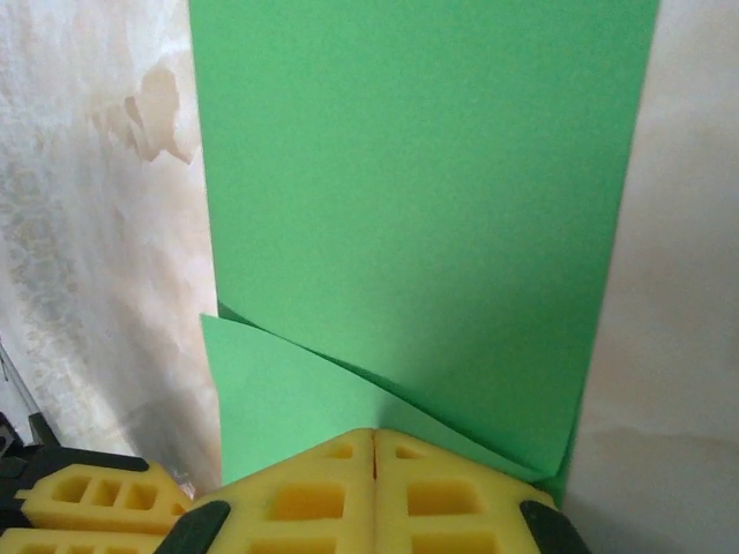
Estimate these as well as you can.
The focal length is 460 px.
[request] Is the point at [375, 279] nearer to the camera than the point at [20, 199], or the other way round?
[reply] The point at [375, 279].
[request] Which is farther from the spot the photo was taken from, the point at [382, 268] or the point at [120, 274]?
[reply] The point at [120, 274].
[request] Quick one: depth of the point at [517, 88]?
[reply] Approx. 2.4 in.
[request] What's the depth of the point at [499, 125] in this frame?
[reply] Approx. 2.5 in.
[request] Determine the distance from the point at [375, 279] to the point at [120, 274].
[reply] Approx. 5.9 in.
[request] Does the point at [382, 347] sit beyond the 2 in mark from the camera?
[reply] Yes.
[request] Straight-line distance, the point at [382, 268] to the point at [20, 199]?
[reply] Approx. 13.1 in.
